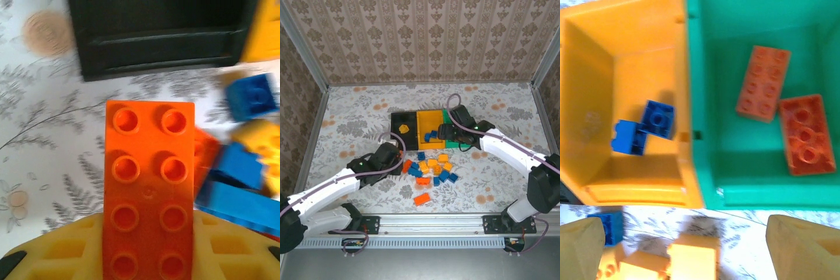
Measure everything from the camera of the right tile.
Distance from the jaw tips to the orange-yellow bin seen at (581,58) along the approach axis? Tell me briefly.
Roughly 6.3 inches.
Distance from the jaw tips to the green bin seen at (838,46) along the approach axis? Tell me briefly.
Roughly 4.6 inches.
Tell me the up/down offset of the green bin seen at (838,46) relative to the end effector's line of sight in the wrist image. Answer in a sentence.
Go 2.5 inches up.
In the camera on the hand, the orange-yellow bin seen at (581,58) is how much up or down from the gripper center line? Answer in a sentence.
That's 2.0 inches up, gripper frame.
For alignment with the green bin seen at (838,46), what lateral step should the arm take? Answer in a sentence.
It's 4.7 inches to the right.
